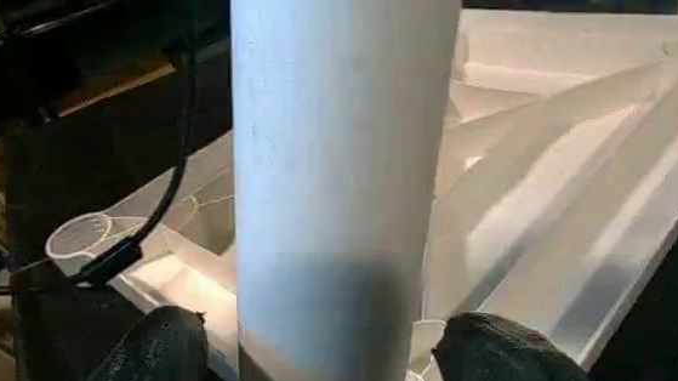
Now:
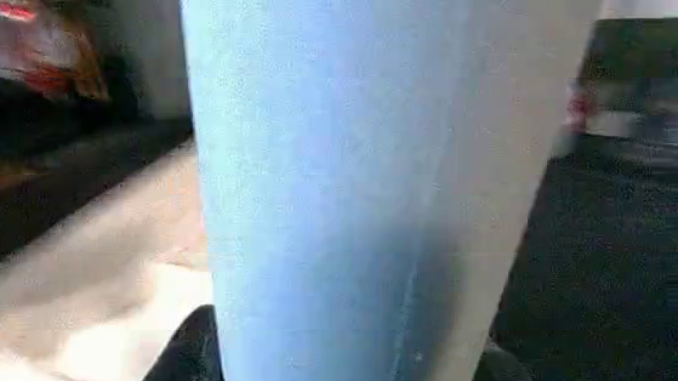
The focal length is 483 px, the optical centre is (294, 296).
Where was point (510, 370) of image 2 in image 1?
on the gripper
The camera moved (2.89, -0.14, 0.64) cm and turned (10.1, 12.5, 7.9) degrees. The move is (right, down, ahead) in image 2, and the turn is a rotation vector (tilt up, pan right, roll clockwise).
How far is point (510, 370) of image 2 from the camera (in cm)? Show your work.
In image 1: it moves with the camera, so can't triangulate
Estimated depth ≈ 8.0 cm
